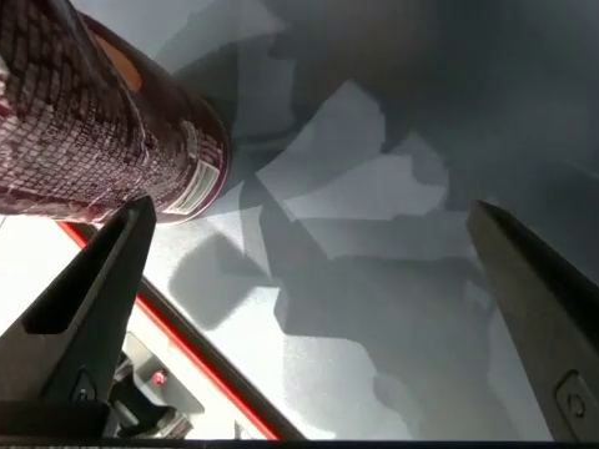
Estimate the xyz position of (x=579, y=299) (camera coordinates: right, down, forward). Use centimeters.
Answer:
(5.6, 1.5, 8.3)

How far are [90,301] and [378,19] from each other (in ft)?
0.604

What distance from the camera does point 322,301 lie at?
0.196 m

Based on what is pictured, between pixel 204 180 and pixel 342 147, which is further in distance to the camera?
pixel 342 147

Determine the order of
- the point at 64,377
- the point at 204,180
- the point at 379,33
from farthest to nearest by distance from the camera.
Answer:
the point at 379,33 > the point at 204,180 > the point at 64,377

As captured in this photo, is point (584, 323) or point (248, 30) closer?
point (584, 323)

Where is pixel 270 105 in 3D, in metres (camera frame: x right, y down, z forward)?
(-0.015, -0.059, 0.203)

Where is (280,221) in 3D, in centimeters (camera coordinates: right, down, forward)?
(-1.0, -0.2, 19.9)

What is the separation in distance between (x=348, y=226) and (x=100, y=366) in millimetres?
133

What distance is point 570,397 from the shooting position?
0.081 metres

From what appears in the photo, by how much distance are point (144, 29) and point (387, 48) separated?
126 mm

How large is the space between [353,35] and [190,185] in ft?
0.374

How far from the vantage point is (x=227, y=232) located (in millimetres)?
202

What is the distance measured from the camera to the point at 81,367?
0.074 meters

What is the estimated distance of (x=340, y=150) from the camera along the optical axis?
7.85 inches

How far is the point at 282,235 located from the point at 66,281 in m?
0.123

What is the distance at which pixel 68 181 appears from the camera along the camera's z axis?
91 mm

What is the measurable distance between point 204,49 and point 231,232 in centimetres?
9.5

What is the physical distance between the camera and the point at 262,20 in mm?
205

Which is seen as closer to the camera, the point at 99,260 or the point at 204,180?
the point at 99,260

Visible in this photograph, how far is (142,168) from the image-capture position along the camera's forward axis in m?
0.114

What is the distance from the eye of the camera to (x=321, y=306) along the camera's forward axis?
0.196 m

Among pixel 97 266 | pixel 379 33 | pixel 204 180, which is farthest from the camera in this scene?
pixel 379 33
